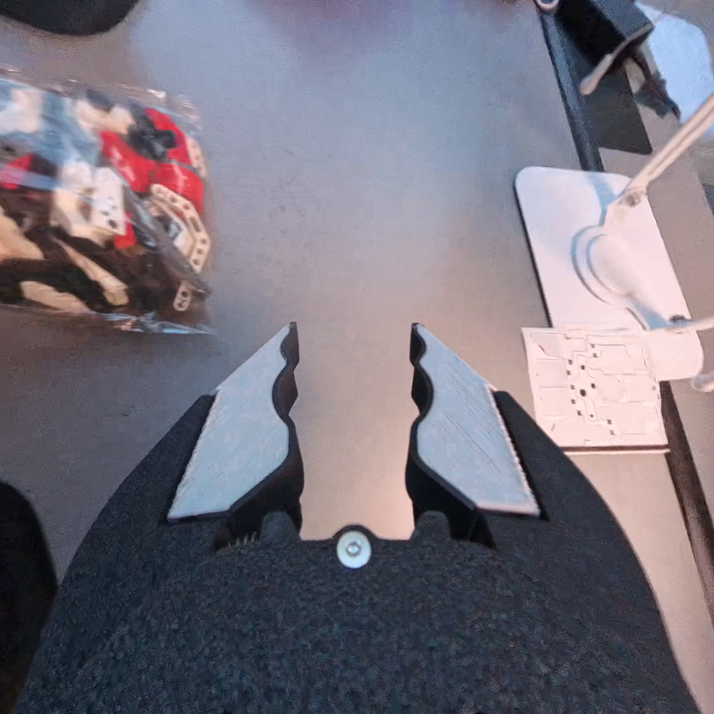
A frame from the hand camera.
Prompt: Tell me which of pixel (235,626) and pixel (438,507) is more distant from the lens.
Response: Pixel (438,507)

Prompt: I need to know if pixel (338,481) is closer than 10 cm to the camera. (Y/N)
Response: N

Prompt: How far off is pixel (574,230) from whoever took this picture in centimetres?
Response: 30.0 cm

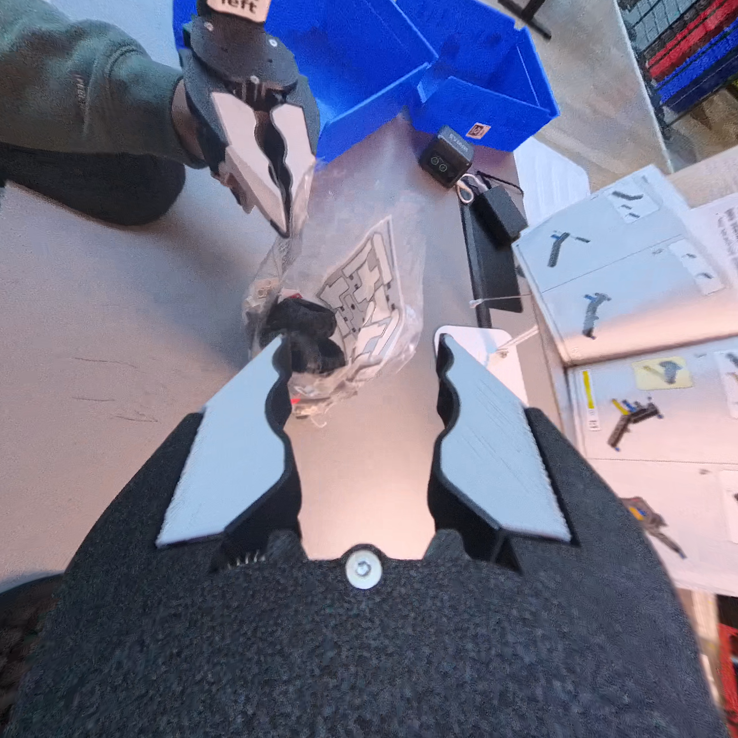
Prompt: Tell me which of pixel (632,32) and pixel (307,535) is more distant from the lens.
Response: Pixel (632,32)

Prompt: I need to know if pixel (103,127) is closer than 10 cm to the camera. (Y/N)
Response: N

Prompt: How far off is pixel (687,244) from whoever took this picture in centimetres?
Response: 26.8 cm

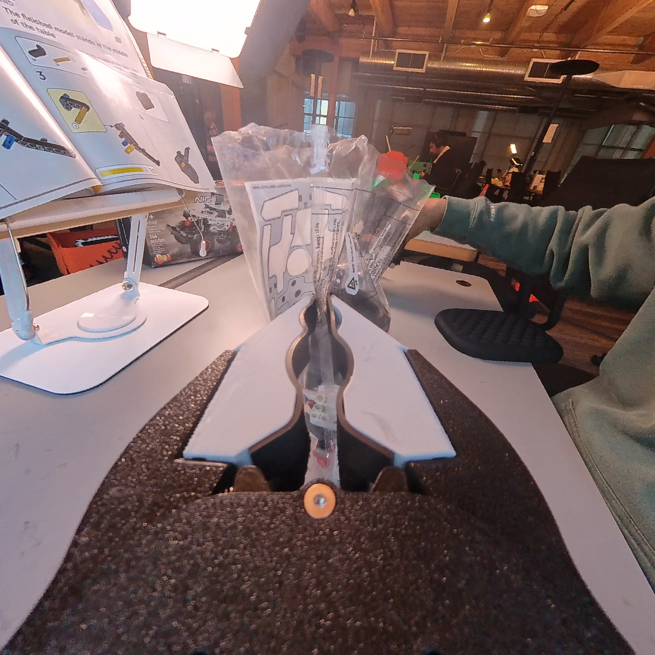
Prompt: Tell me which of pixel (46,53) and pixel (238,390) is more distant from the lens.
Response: Pixel (46,53)

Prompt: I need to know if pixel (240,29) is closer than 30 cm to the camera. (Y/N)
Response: N

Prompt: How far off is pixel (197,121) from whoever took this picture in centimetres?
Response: 58.9 cm

